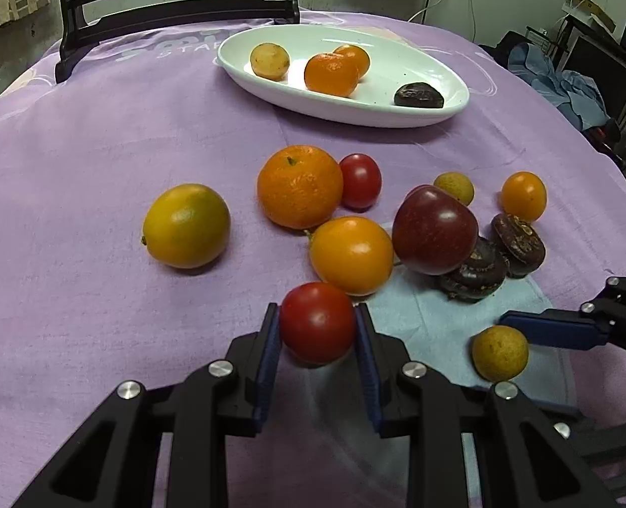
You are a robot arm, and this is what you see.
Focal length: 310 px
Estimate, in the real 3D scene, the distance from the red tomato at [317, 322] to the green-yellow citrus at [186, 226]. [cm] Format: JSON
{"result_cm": 6.5}
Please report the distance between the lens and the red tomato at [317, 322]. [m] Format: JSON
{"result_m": 0.105}
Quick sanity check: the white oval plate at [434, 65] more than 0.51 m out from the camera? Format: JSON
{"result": false}
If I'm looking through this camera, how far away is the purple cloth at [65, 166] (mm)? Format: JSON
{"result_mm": 164}
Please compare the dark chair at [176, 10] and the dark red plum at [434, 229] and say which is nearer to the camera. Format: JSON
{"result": "dark red plum"}
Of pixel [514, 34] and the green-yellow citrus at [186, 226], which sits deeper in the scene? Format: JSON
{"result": "pixel [514, 34]"}
